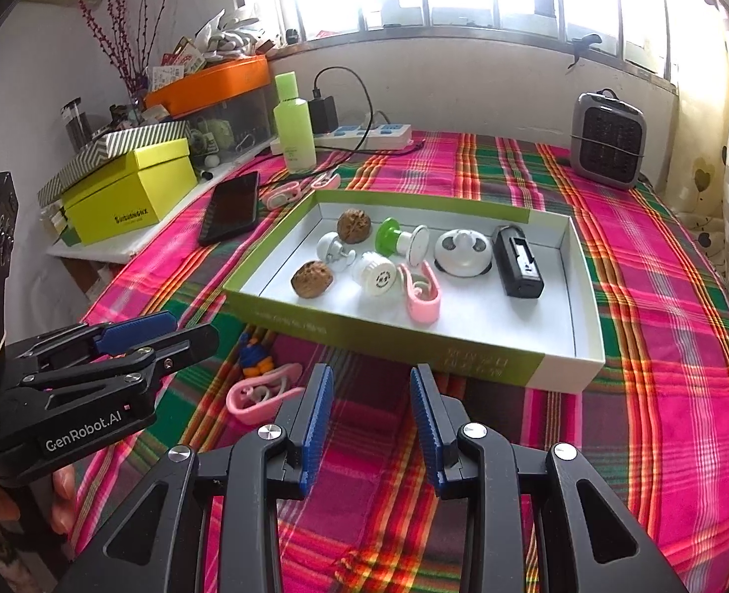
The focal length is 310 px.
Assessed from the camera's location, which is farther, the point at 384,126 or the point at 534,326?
the point at 384,126

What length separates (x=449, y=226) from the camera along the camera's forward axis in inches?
10.20

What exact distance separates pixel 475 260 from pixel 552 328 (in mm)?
76

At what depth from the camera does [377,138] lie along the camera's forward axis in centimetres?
43.5

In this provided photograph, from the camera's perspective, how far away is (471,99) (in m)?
0.497

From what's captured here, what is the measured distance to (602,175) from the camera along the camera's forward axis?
0.312 m

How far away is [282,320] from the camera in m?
0.190

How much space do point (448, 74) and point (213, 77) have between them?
1.503ft

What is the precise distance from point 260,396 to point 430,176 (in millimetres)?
307

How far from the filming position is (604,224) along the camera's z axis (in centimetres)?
25.3

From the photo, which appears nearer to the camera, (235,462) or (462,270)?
(235,462)

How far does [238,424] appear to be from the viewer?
0.161 meters

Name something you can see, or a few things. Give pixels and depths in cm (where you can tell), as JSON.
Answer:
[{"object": "pink clip", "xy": [423, 296], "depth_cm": 19.7}, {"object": "tablecloth", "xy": [669, 311]}, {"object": "tray", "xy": [559, 361], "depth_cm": 12.7}]

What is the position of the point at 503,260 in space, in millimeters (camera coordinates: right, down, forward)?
(105, -27, 213)

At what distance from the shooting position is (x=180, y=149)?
0.424 meters

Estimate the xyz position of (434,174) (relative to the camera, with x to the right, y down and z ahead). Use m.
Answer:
(0.085, -0.149, 0.346)

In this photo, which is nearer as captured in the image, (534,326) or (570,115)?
(534,326)

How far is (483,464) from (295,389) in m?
0.115
